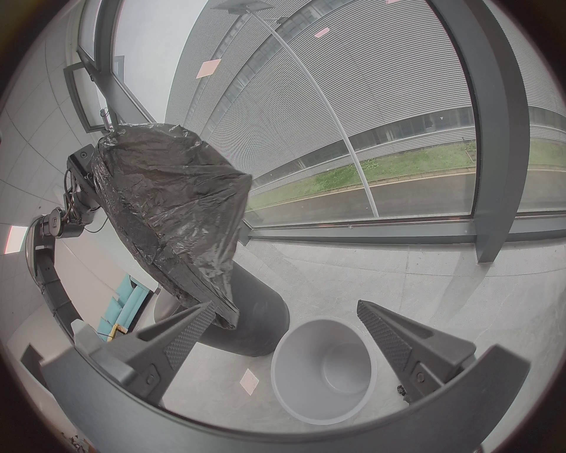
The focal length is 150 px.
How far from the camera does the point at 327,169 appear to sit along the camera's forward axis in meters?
0.533

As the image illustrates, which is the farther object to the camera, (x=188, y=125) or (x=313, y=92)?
(x=188, y=125)

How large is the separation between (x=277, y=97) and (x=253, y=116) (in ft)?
0.427

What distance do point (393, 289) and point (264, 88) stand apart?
0.788 meters

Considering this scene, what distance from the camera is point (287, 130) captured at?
0.478m

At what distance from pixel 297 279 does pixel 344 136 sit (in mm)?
630

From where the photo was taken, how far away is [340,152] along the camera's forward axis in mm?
455

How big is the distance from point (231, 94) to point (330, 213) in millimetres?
661

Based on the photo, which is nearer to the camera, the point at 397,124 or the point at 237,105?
the point at 397,124

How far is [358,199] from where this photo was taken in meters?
0.570

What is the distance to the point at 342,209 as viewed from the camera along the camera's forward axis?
0.657 m

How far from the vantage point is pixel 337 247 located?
0.704m

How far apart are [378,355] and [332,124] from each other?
2.298ft

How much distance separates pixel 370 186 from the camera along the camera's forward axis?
1.625ft

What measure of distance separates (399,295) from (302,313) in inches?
14.76

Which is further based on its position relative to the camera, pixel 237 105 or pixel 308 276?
pixel 308 276

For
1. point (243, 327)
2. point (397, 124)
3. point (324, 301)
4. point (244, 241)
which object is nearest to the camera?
point (397, 124)

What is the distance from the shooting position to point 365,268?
0.547m

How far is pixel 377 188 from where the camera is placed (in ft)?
1.586

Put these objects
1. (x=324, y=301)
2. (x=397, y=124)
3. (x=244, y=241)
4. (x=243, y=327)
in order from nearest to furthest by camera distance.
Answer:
(x=397, y=124) → (x=243, y=327) → (x=324, y=301) → (x=244, y=241)

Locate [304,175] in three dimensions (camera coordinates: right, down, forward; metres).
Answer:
(0.086, -0.217, 0.610)

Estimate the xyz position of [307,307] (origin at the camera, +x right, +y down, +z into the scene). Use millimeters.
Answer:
(101, 330, 589)

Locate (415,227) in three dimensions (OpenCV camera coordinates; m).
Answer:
(0.494, -0.001, 0.460)
